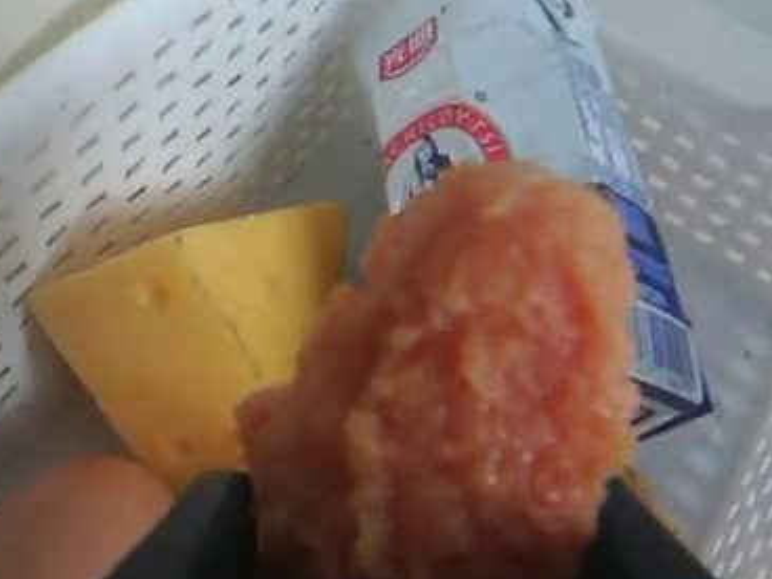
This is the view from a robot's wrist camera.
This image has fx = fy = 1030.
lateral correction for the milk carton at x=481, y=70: right
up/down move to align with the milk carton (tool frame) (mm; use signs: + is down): -37
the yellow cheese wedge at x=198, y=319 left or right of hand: left
